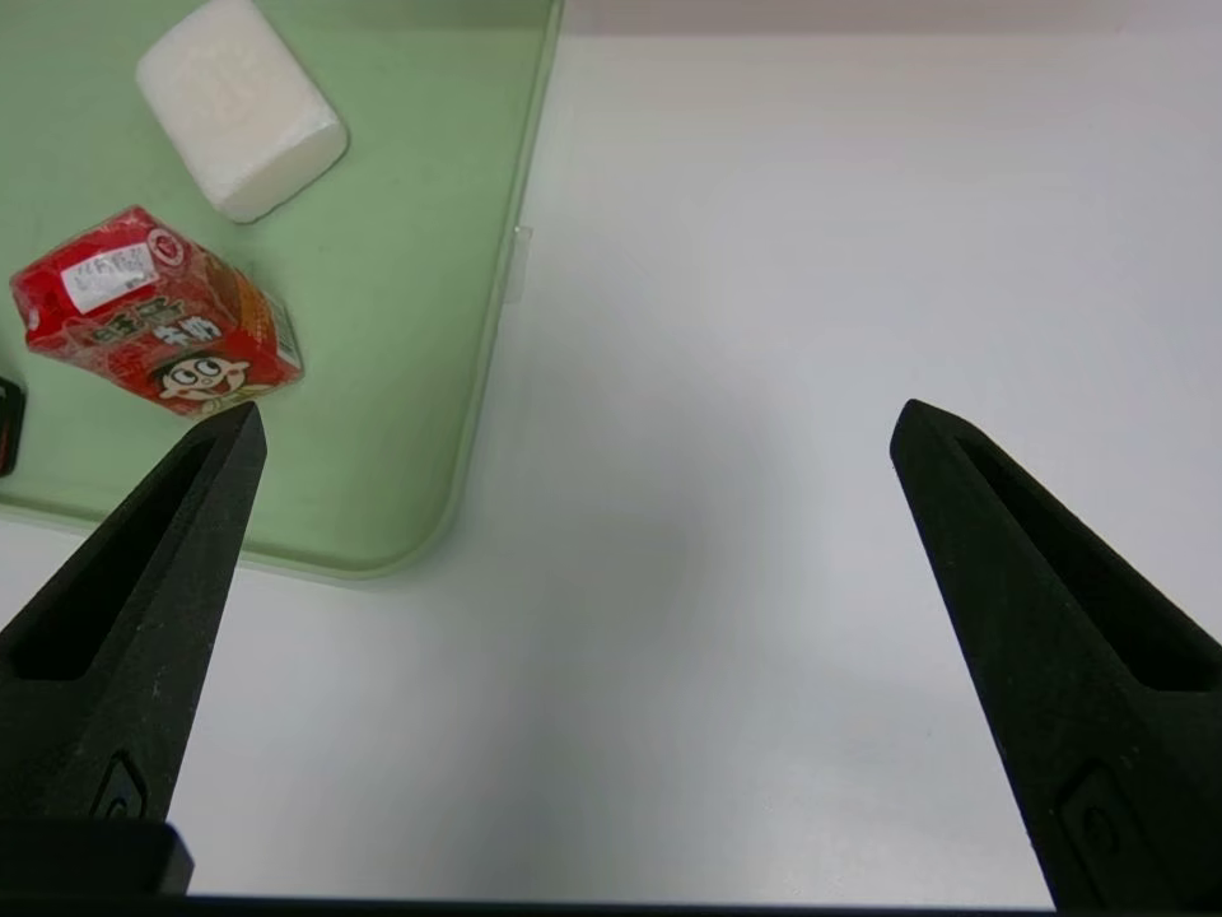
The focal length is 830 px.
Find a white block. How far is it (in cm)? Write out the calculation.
Location: (241, 108)
Endpoints: (178, 152), (298, 62)
Apparent size = sqrt((298 - 178)^2 + (152 - 62)^2) = 150 px
Physical size: about 5.9 cm
Depth = focal length * physical size / apparent size = 830 * 5.9 / 150 = 32.6 cm
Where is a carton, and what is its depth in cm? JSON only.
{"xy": [155, 312], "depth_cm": 24.3}
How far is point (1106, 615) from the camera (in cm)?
8.3
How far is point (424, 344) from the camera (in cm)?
30.7
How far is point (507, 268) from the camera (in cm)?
30.8
